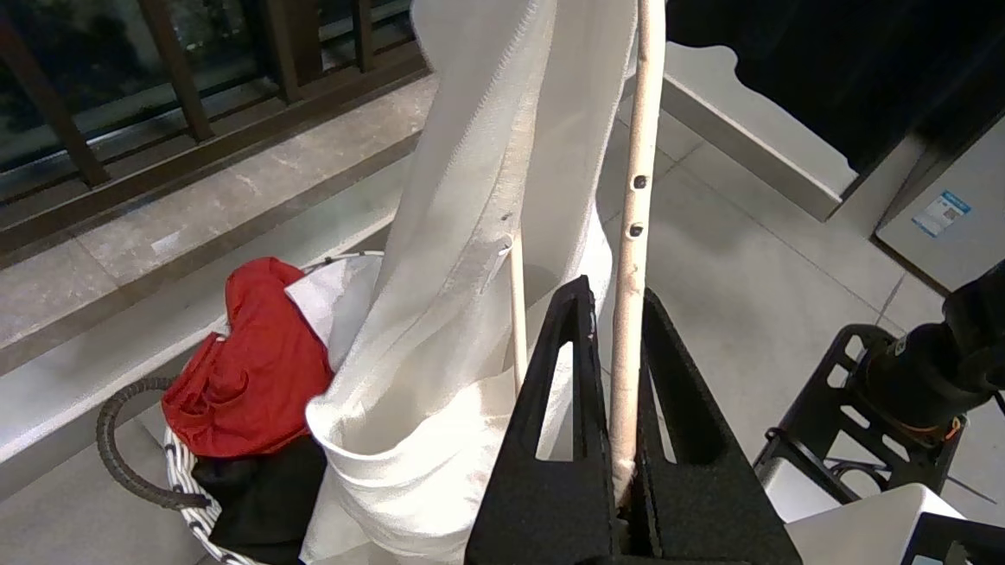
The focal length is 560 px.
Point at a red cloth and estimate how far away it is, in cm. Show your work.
Pixel: (251, 378)
Edge pixels: (211, 456), (295, 306)
Size in pixels = sqrt((295 - 211)**2 + (456 - 306)**2) = 172 px
Physical size ~ 16.7 cm
Depth = focal length * physical size / size in pixels = 560 * 16.7 / 172 = 54.4 cm
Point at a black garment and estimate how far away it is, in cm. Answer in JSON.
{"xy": [263, 486], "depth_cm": 53.1}
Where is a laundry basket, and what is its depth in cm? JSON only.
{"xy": [186, 498], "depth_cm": 51.6}
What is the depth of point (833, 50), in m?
0.646
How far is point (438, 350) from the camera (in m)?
0.195
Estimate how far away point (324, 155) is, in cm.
82.3
